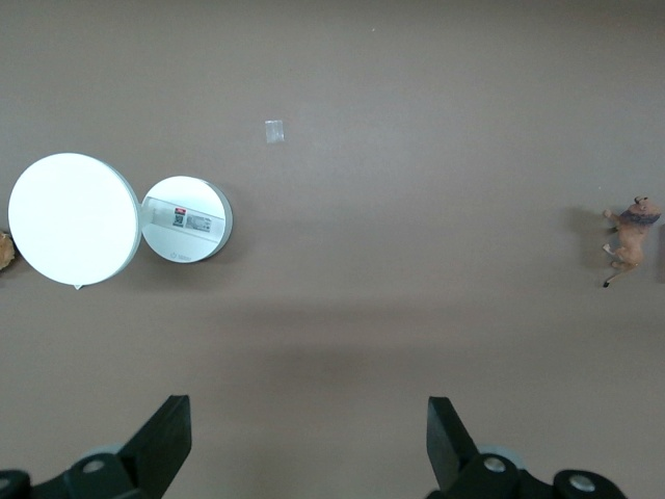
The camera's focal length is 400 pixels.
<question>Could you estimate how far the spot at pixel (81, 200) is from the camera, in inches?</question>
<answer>13.8 in</answer>
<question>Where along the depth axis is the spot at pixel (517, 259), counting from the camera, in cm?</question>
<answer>58.2 cm</answer>
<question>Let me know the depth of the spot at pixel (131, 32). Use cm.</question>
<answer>54.9 cm</answer>
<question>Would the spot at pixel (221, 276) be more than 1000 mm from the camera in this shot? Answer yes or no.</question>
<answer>no</answer>
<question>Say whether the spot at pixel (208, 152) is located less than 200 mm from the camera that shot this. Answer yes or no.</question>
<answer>no</answer>
